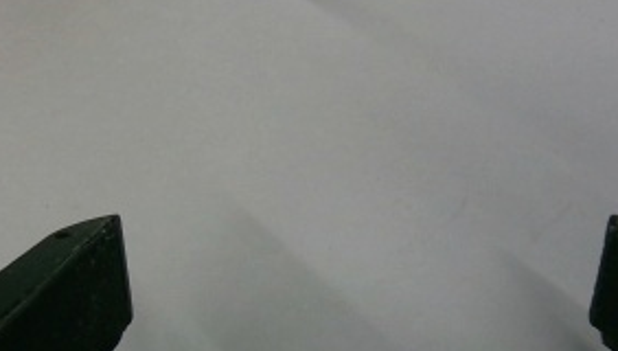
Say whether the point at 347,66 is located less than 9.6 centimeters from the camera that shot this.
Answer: No
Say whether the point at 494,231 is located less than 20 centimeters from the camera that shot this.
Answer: Yes
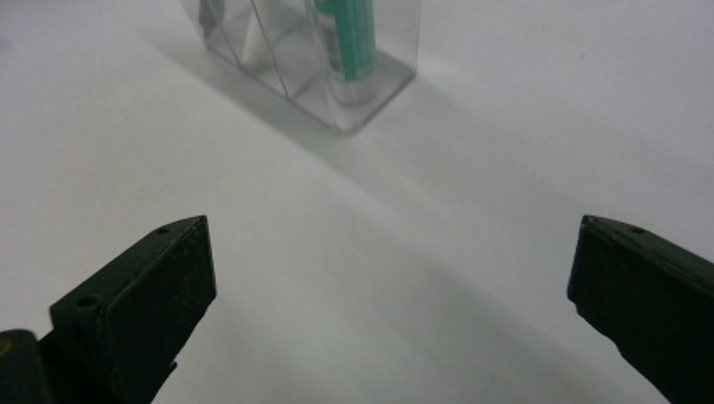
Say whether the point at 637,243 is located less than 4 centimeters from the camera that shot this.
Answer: No
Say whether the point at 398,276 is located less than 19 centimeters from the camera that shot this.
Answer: Yes
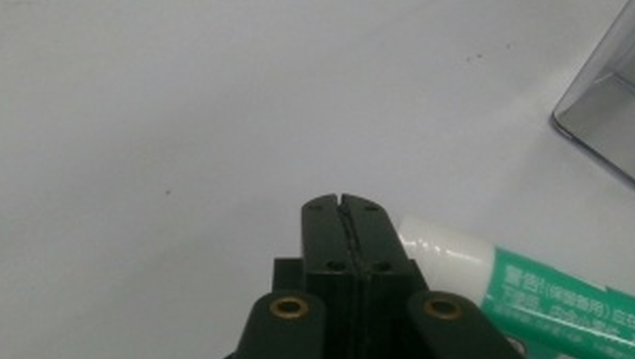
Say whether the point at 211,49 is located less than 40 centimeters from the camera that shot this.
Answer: Yes
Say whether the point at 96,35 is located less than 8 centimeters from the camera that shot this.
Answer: No
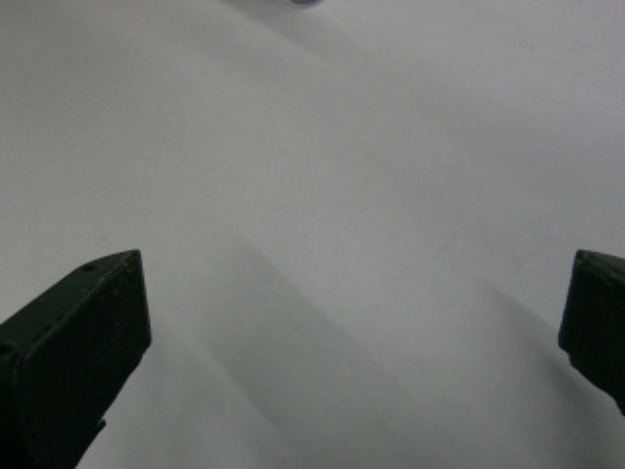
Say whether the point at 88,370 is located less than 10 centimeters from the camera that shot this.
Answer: Yes
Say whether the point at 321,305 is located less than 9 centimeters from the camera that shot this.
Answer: No
